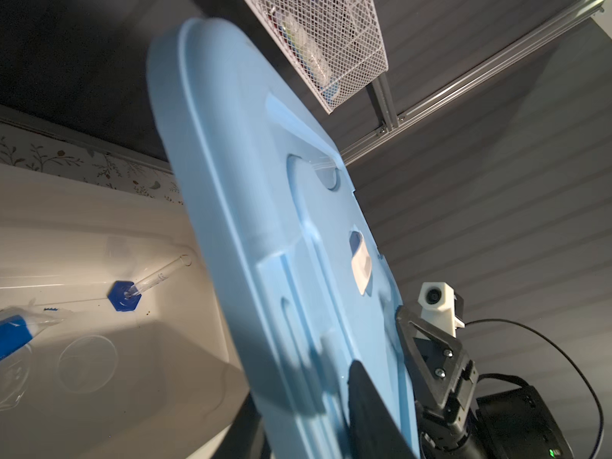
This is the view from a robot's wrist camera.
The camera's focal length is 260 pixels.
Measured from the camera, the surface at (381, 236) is 30.0 in away.
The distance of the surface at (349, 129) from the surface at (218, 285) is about 28.4 in.
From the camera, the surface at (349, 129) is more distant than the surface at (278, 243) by 25.5 in.
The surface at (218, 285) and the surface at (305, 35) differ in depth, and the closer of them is the surface at (218, 285).
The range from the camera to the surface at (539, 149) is 23.9 in.
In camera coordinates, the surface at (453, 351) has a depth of 9.3 in.
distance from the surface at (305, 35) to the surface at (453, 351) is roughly 15.4 in
